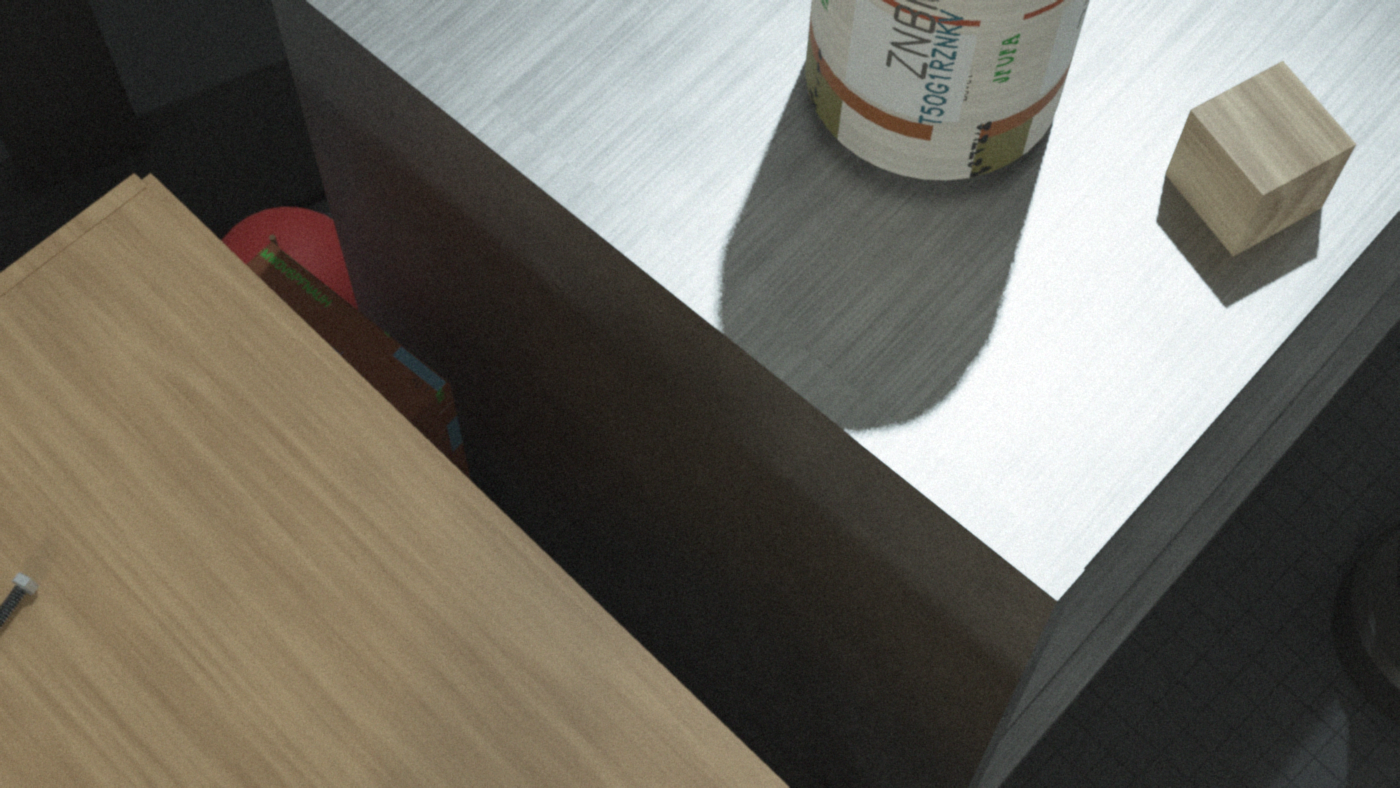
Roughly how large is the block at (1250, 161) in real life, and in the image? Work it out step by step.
Actual span ~ 4.4 cm
Endpoints: (1194, 209), (1321, 104)
Apparent span = sqrt((1321 - 1194)**2 + (209 - 104)**2) = 165 px
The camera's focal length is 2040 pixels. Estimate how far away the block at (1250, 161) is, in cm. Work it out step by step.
Depth = focal length * actual span / apparent span = 2040 * 4.4 / 165 = 54.4 cm
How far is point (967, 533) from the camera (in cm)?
52.7
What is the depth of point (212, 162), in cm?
90.8
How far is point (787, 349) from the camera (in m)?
0.547
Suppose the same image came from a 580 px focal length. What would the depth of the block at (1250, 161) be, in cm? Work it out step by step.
Depth = focal length * actual span / apparent span = 580 * 4.4 / 165 = 15.5 cm
